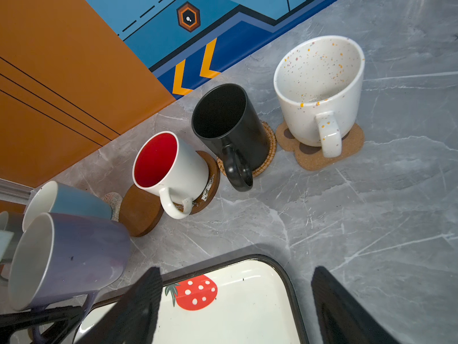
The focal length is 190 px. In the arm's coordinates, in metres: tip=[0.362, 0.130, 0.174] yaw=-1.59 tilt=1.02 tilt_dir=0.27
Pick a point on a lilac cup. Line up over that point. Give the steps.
Lilac cup: pixel (72, 256)
Spot straight below the gripper: (297, 275)
Error right in the picture ≈ -0.199 m
Error up in the picture ≈ 0.019 m
Picture right, in the arm's axes = (cos(yaw), sin(yaw)) = (cos(-1.59), sin(-1.59)) = (-0.019, -1.000)
Picture up, in the arm's axes = (-sin(yaw), cos(yaw)) = (1.000, -0.019)
Move = error right * picture right + error up * picture up = -0.199 * (-0.019, -1.000) + 0.019 * (1.000, -0.019) = (0.023, 0.199) m
Target = tip + move = (0.362, 0.130) + (0.023, 0.199) = (0.385, 0.329) m
Distance to move = sqrt(0.023^2 + 0.199^2) = 0.200 m
Lined up before the move (within 0.02 m)? 0.200 >= 0.02, so no
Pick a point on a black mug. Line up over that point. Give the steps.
Black mug: pixel (239, 134)
Spot straight below the gripper: (297, 275)
Error right in the picture ≈ -0.031 m
Error up in the picture ≈ 0.138 m
Picture right, in the arm's axes = (cos(yaw), sin(yaw)) = (cos(-1.59), sin(-1.59)) = (-0.019, -1.000)
Picture up, in the arm's axes = (-sin(yaw), cos(yaw)) = (1.000, -0.019)
Move = error right * picture right + error up * picture up = -0.031 * (-0.019, -1.000) + 0.138 * (1.000, -0.019) = (0.139, 0.028) m
Target = tip + move = (0.362, 0.130) + (0.139, 0.028) = (0.501, 0.158) m
Distance to move = sqrt(0.139^2 + 0.028^2) = 0.142 m
Lined up before the move (within 0.02 m)? 0.142 >= 0.02, so no
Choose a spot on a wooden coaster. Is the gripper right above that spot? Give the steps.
Wooden coaster: pixel (140, 211)
Spot straight below the gripper: (297, 275)
Error right in the picture ≈ -0.268 m
Error up in the picture ≈ 0.101 m
Picture right, in the arm's axes = (cos(yaw), sin(yaw)) = (cos(-1.59), sin(-1.59)) = (-0.019, -1.000)
Picture up, in the arm's axes = (-sin(yaw), cos(yaw)) = (1.000, -0.019)
Move = error right * picture right + error up * picture up = -0.268 * (-0.019, -1.000) + 0.101 * (1.000, -0.019) = (0.106, 0.266) m
Target = tip + move = (0.362, 0.130) + (0.106, 0.266) = (0.468, 0.396) m
Distance to move = sqrt(0.106^2 + 0.266^2) = 0.286 m
Lined up (within 0.02 m)? 0.286 >= 0.02, so no
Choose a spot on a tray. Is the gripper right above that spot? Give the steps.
Tray: pixel (254, 315)
Spot straight below the gripper: (297, 275)
Error right in the picture ≈ -0.054 m
Error up in the picture ≈ -0.038 m
Picture right, in the arm's axes = (cos(yaw), sin(yaw)) = (cos(-1.59), sin(-1.59)) = (-0.019, -1.000)
Picture up, in the arm's axes = (-sin(yaw), cos(yaw)) = (1.000, -0.019)
Move = error right * picture right + error up * picture up = -0.054 * (-0.019, -1.000) + (-0.038) * (1.000, -0.019) = (-0.037, 0.055) m
Target = tip + move = (0.362, 0.130) + (-0.037, 0.055) = (0.325, 0.185) m
Distance to move = sqrt((-0.037)^2 + 0.055^2) = 0.066 m
Lined up (within 0.02 m)? 0.066 >= 0.02, so no
